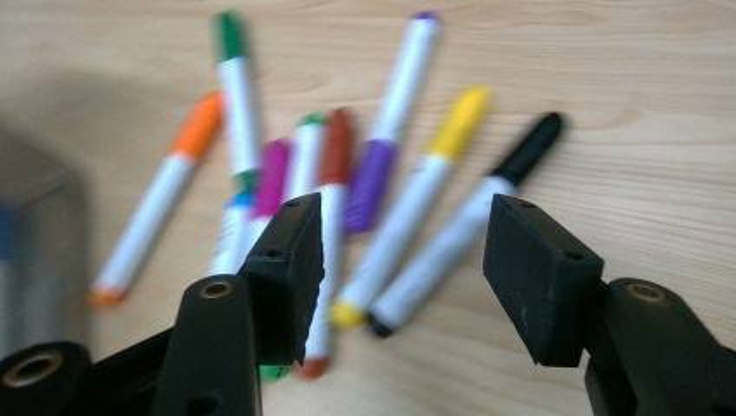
From the look of it, pixel x=644, y=203 is 16.9 centimeters from the camera.
Between pixel x=504, y=255 and pixel x=381, y=92, the lens is nearest to pixel x=504, y=255.
Looking through the camera, pixel x=627, y=97 is about 18.7 centimeters away.
